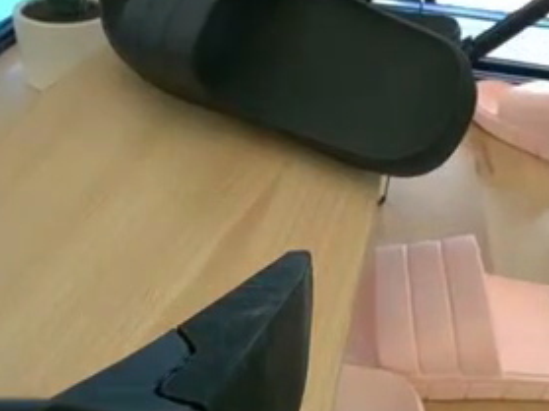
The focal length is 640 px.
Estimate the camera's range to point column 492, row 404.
roughly 38.8 centimetres
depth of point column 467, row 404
roughly 38.8 centimetres
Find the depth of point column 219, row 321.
roughly 8.1 centimetres
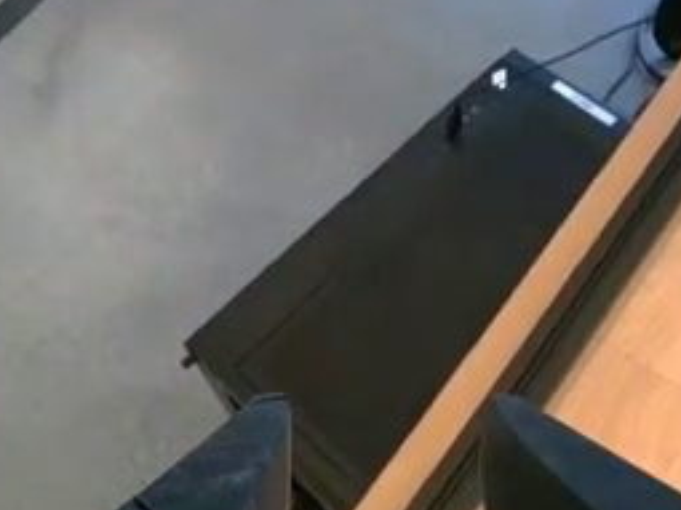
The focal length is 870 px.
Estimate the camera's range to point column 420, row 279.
roughly 78.9 centimetres
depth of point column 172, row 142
roughly 154.1 centimetres
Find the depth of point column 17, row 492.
roughly 124.7 centimetres
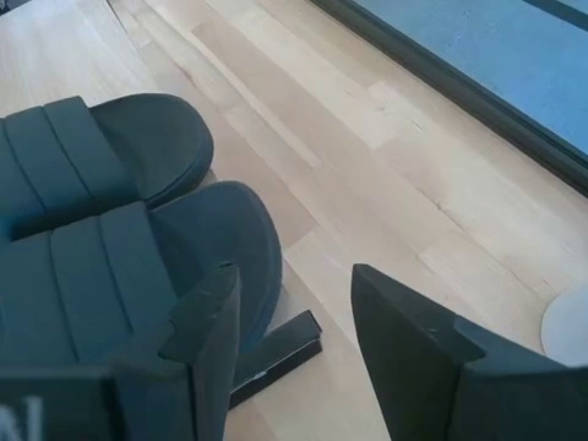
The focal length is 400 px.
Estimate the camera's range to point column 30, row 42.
roughly 34.9 centimetres
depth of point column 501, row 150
roughly 40.6 centimetres
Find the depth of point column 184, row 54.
roughly 52.2 centimetres
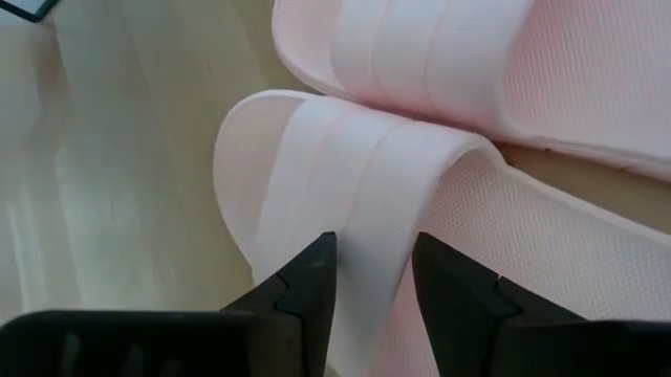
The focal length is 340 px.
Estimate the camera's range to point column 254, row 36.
roughly 21.2 centimetres
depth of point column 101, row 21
roughly 28.9 centimetres
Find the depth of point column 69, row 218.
roughly 28.6 centimetres
